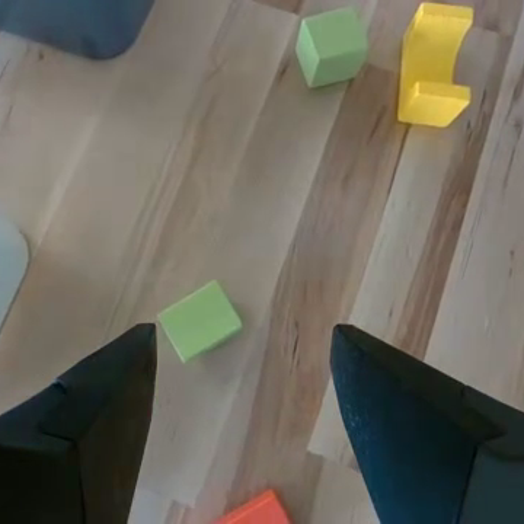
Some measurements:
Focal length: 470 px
To center the dark grey bin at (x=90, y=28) on the tool axis, the gripper moves 7.9 cm to the left and 9.2 cm up.
To center the yellow block at (x=433, y=99) on the tool axis, the gripper moves 11.4 cm to the right and 5.4 cm up.
To center on the small light green cube block at (x=200, y=320), the arm must translate left.
